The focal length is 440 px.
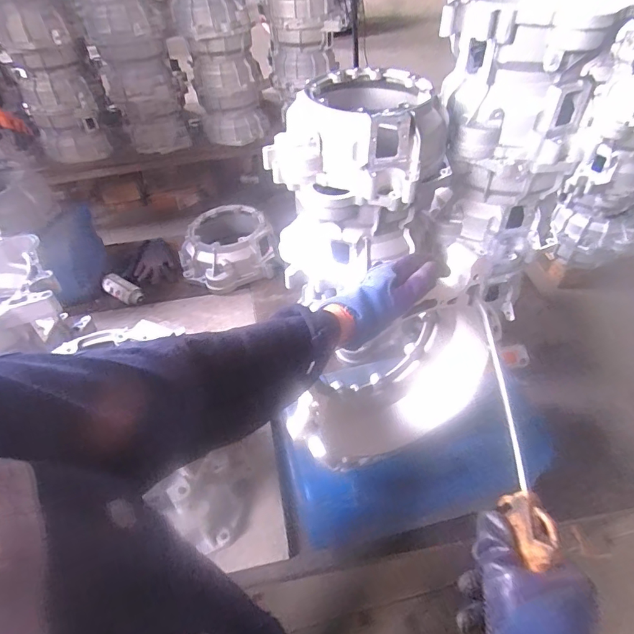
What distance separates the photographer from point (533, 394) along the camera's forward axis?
1.06 metres

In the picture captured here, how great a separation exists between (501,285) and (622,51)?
2.698 feet

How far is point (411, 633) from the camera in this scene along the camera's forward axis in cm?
109.1

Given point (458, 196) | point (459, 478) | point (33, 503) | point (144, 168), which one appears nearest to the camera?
point (33, 503)

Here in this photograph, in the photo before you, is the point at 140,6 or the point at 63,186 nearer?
the point at 140,6

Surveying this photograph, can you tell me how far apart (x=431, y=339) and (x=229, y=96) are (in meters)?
1.72

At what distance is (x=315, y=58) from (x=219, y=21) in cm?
41.7

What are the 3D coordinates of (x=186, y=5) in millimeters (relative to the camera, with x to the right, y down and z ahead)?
(-519, -1235, 1755)

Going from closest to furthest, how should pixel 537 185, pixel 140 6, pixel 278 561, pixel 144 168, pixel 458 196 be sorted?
pixel 278 561, pixel 537 185, pixel 458 196, pixel 140 6, pixel 144 168

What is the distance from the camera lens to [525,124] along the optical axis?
837mm

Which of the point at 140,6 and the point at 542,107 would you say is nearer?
the point at 542,107

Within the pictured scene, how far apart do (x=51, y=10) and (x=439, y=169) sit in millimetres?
1886

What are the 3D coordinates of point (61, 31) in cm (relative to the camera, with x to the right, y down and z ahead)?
(-106.4, -118.8, 183.8)

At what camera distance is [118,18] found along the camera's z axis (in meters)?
1.80

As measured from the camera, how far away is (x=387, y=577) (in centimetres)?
113.3

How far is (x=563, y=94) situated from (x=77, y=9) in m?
1.93

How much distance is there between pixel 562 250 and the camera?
5.955 ft

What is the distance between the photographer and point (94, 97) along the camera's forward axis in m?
1.98

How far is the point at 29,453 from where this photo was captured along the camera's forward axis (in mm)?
191

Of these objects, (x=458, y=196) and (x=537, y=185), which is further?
(x=458, y=196)

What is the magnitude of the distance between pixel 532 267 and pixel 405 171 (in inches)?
54.29

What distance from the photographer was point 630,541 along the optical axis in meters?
1.26

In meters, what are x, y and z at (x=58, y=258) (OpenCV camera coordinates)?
(-0.702, -0.159, 1.198)
